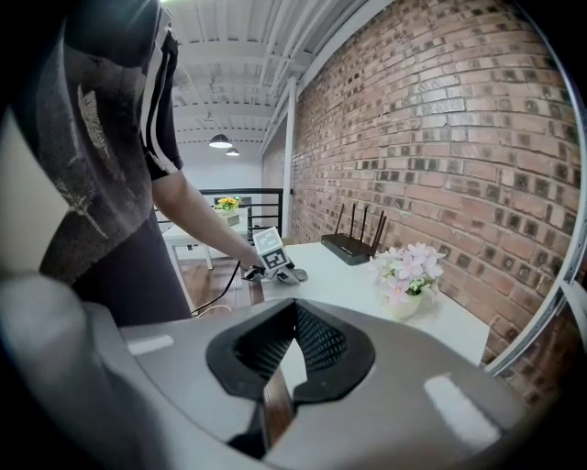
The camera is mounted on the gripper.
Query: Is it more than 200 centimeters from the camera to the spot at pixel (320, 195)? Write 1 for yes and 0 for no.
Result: 0
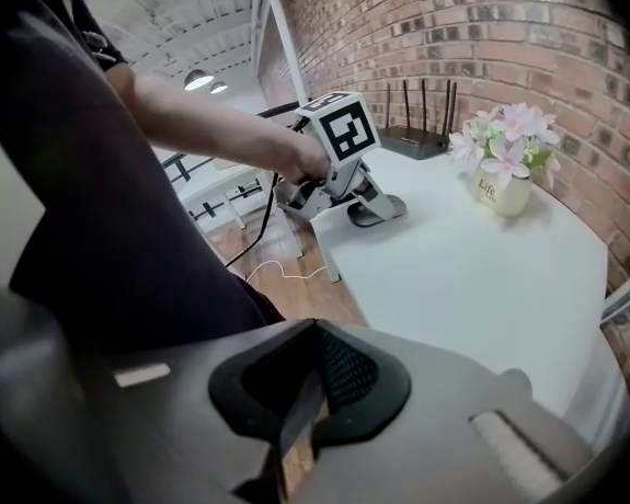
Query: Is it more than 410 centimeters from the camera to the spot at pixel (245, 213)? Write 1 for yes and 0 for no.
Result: 0
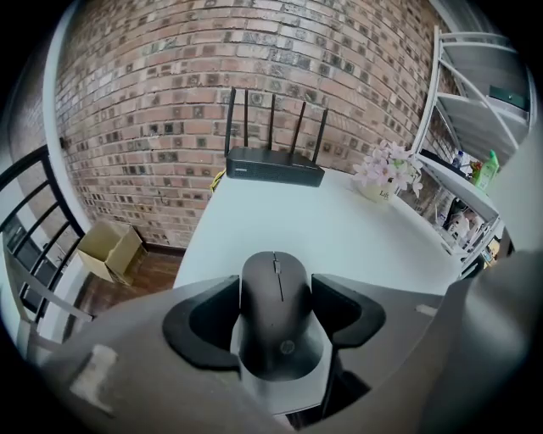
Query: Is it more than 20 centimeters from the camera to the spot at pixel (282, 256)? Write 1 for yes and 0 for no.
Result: 0
